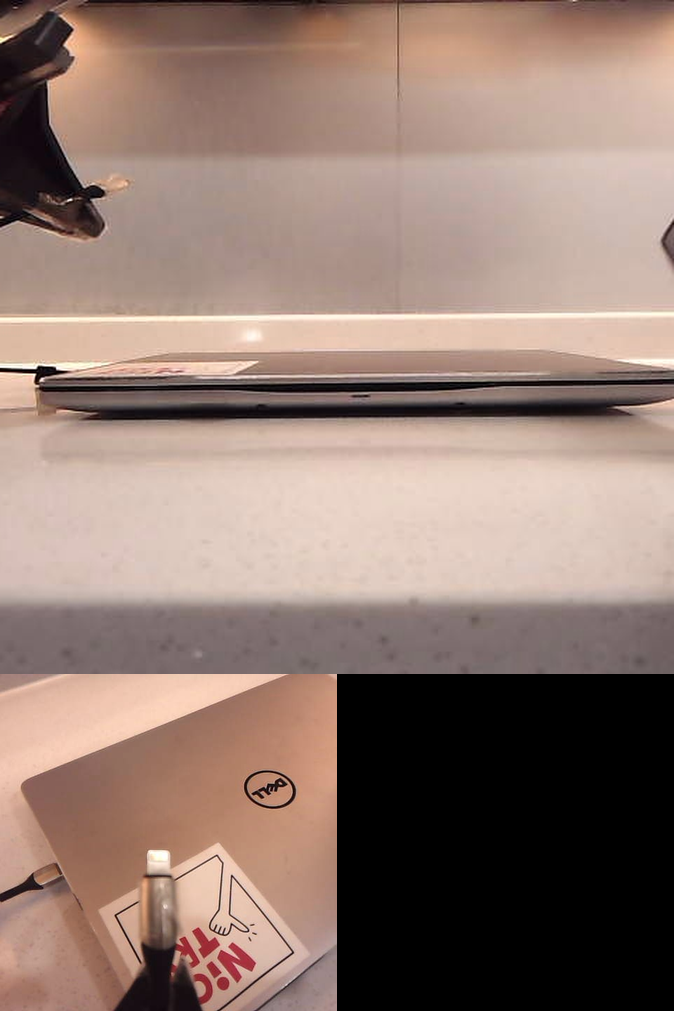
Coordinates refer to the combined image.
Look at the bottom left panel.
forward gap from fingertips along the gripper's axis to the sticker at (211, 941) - 70 mm.
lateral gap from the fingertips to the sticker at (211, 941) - Right 18 mm.
